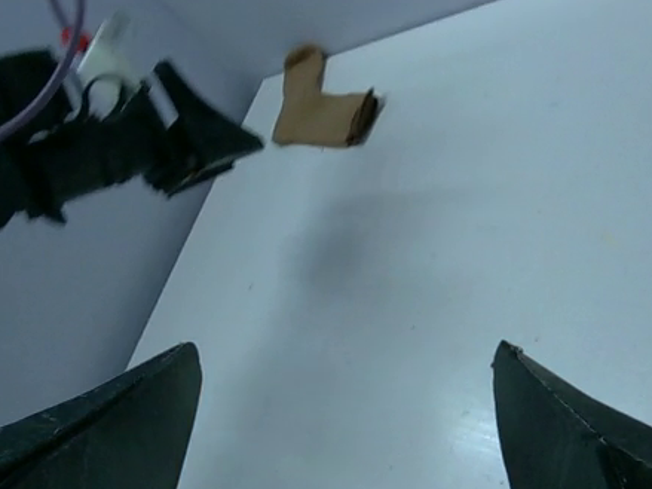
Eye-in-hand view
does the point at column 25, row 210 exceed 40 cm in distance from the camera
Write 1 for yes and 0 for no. 1
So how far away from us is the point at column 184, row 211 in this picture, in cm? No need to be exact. 99 cm
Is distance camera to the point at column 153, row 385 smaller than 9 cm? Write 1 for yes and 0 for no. 0
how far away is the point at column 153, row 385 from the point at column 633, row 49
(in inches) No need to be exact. 21 in
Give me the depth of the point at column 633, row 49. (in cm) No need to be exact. 51 cm
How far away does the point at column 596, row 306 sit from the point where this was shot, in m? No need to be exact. 0.42 m
